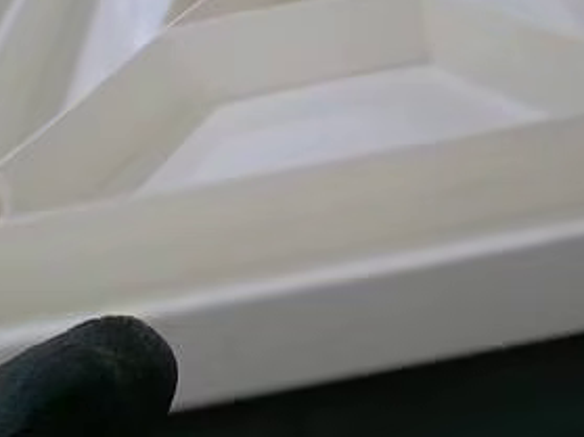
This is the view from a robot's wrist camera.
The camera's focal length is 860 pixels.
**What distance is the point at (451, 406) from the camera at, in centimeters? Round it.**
19 centimeters

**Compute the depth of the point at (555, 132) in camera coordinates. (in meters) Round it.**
0.21 meters

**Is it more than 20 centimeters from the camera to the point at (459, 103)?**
yep

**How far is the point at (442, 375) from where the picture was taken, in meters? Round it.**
0.20 meters

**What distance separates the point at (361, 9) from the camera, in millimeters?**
332 millimeters

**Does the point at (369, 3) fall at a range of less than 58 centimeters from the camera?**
yep

